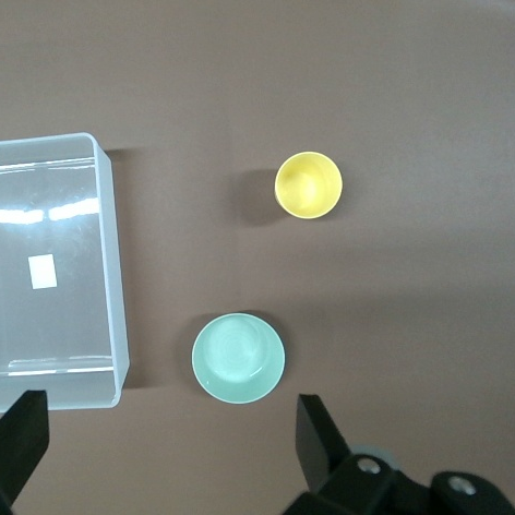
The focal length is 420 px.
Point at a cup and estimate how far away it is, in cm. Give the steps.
Location: (309, 179)
Edges: (275, 185), (342, 185)
Size in pixels = 342 - 275 = 67 px
Real size ≈ 8.9 cm
Depth = focal length · real size / size in pixels = 420 · 8.9 / 67 = 55.8 cm
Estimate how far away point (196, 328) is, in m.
0.590
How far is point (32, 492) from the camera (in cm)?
61.8
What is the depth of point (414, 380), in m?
0.583
